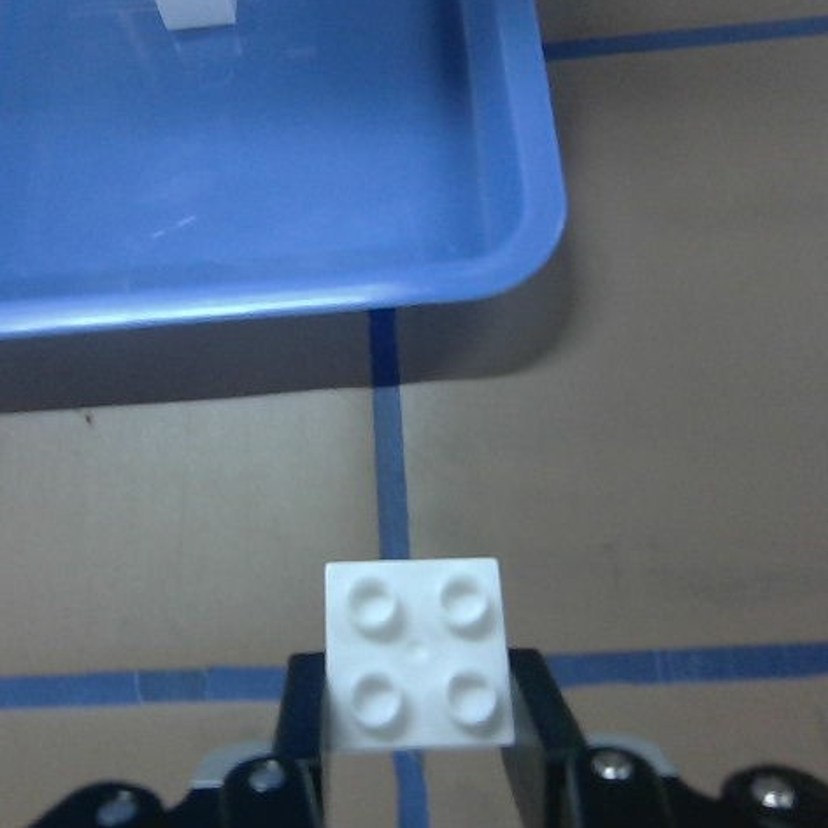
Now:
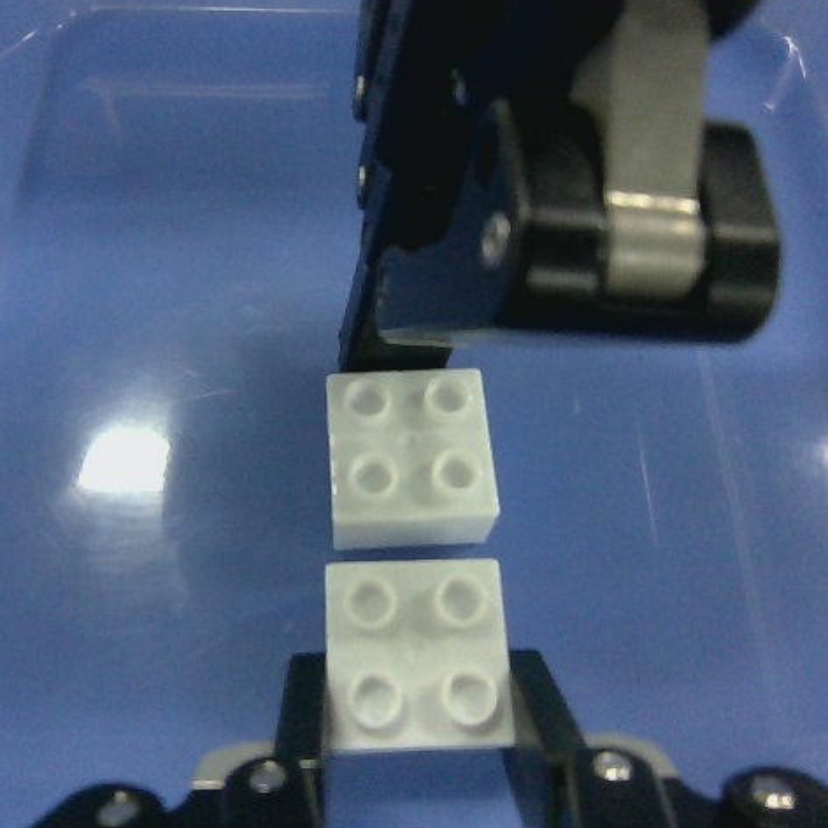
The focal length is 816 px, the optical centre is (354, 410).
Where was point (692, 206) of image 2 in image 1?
moved
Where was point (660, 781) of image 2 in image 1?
on the gripper
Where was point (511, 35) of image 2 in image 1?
out of view
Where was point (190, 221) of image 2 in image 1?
out of view
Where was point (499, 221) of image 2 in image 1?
out of view
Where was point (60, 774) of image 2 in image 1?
[44, 155]
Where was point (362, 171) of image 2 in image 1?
out of view
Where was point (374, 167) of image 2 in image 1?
moved
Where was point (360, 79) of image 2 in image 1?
out of view
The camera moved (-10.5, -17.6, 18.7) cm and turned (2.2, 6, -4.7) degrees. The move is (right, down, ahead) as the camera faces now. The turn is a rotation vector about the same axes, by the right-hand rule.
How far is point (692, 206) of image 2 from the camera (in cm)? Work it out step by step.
In image 1: it moved, so can't triangulate
Estimated depth: about 7.3 cm
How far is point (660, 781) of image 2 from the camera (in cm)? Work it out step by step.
In image 1: it moves with the camera, so can't triangulate
Estimated depth: about 10.5 cm
